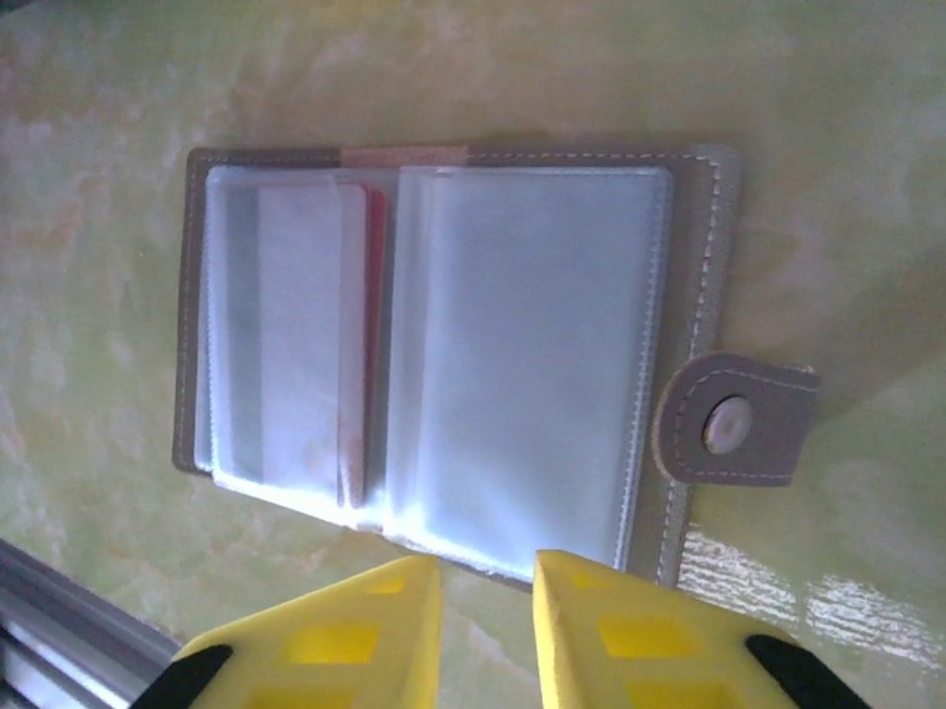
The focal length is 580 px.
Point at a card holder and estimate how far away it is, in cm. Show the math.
Location: (435, 340)
Edges: (494, 148), (494, 572)
Size in pixels = 572 − 148 = 424 px
Physical size ≈ 10.1 cm
Depth = focal length × physical size / size in pixels = 580 × 10.1 / 424 = 13.8 cm
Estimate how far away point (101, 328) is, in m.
0.22
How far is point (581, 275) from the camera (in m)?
0.12
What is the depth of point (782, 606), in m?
0.12
